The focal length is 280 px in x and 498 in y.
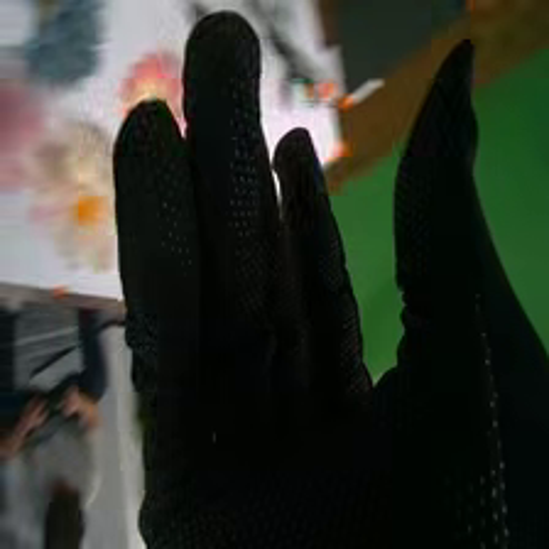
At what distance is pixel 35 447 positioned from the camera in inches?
64.26

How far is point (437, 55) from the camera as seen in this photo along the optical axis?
9.56 inches

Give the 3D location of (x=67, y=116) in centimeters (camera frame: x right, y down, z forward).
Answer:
(-12.2, -5.1, 15.9)

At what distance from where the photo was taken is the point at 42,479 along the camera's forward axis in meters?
1.613

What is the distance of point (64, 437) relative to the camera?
1.698 meters

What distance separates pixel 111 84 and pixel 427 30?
228mm

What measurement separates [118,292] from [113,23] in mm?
250

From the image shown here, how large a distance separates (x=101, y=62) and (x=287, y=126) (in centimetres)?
13.8

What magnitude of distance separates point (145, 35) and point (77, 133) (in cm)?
6.2

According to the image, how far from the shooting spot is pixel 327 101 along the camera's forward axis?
23.4cm

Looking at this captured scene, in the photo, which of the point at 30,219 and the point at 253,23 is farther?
the point at 30,219

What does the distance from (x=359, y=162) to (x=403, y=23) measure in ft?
0.441

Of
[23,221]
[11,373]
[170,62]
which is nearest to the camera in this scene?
[170,62]

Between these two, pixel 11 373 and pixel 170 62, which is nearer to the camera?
pixel 170 62

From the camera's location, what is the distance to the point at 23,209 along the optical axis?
7.66 inches

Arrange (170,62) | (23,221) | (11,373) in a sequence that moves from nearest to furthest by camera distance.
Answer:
1. (170,62)
2. (23,221)
3. (11,373)

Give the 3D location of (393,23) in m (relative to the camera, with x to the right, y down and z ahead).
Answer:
(0.084, -0.102, 0.200)

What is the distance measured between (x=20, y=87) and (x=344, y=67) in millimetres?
200

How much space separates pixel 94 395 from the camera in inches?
72.24

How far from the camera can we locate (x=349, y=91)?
0.776ft

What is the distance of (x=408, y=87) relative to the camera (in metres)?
0.260

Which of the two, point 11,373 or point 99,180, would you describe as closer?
point 99,180

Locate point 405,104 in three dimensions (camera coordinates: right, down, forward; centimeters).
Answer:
(13.0, -9.6, 28.0)
